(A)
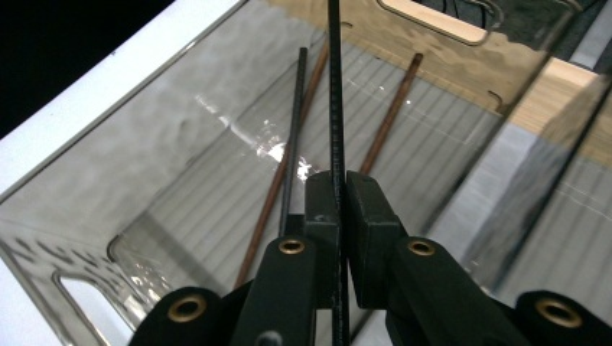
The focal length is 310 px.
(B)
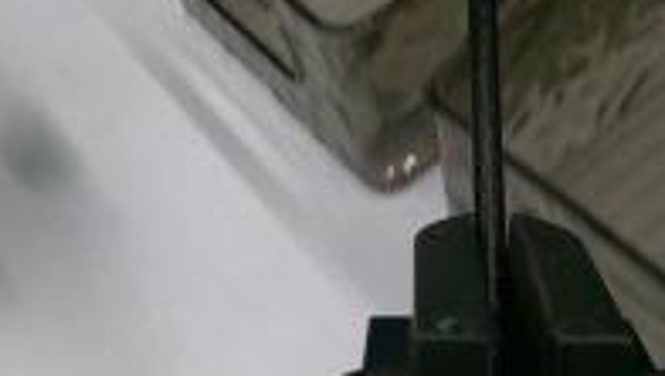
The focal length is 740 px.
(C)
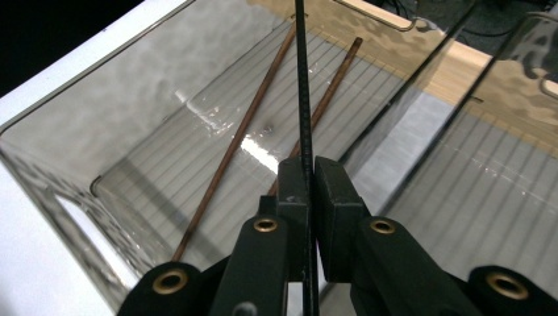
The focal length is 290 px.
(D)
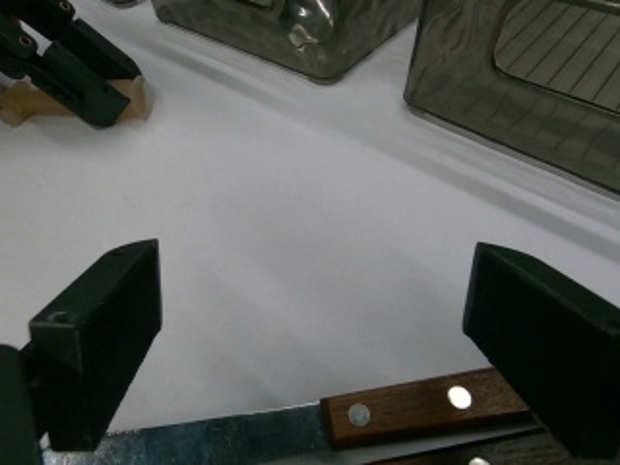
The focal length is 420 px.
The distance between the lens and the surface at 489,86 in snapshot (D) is 0.175 m.
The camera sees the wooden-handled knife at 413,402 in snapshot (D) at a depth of 0.118 m.
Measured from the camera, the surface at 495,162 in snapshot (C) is 0.206 m away.
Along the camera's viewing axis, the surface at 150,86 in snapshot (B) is 0.320 m out.
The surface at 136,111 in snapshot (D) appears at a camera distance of 0.208 m.
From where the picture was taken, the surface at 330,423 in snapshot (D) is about 0.115 m away.
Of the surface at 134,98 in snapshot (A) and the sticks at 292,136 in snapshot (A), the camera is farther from the sticks at 292,136 in snapshot (A).
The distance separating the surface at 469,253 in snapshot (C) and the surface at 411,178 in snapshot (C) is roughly 0.058 m.
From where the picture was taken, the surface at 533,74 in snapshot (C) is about 0.192 m away.
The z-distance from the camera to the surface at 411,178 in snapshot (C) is 0.205 m.
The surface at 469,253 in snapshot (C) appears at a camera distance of 0.180 m.
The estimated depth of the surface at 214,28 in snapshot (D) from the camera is 0.246 m.
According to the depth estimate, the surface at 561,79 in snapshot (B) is 0.221 m from the camera.
